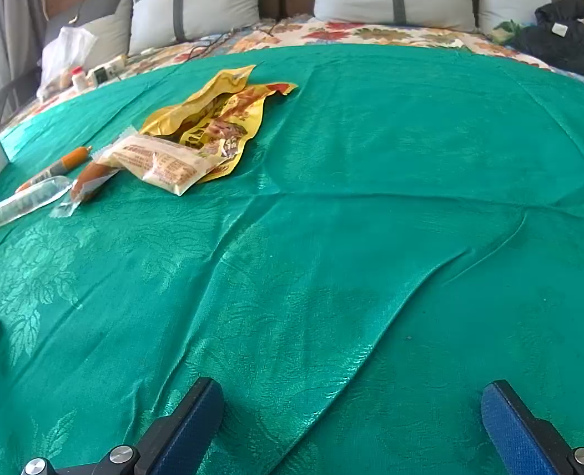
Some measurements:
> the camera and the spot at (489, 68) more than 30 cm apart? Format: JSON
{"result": true}
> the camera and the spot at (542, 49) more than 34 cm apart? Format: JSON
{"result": true}
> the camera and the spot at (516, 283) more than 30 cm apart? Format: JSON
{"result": false}
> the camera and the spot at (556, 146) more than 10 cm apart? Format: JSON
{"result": true}
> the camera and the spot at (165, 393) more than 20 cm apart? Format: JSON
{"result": false}
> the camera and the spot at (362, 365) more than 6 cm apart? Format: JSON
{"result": true}
